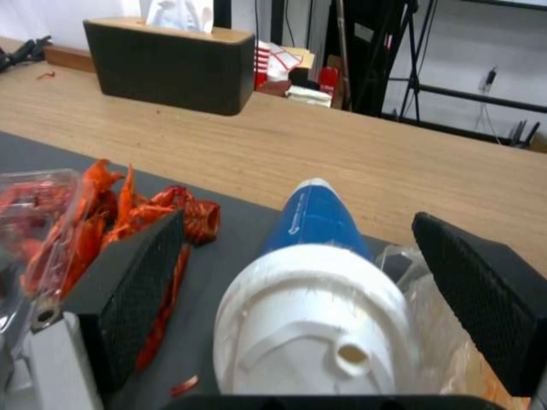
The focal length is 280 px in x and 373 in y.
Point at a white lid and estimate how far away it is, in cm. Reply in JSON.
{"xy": [312, 322], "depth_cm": 9.9}
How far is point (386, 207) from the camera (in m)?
0.290
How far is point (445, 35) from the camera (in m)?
2.120
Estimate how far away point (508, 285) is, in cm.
7.4
